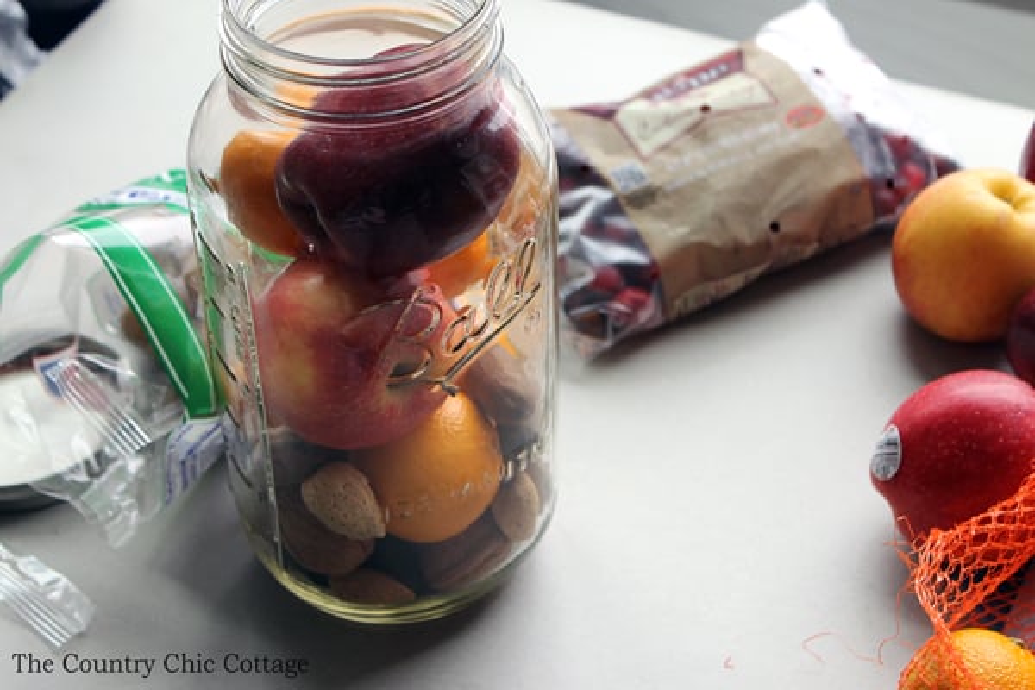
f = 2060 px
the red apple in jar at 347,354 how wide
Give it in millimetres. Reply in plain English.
Maybe 68 mm.
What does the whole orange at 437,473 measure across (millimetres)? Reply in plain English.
About 50 mm.
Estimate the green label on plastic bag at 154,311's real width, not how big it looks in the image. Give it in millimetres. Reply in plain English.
Looks like 17 mm.
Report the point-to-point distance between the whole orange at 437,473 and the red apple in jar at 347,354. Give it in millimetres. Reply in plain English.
I get 55 mm.
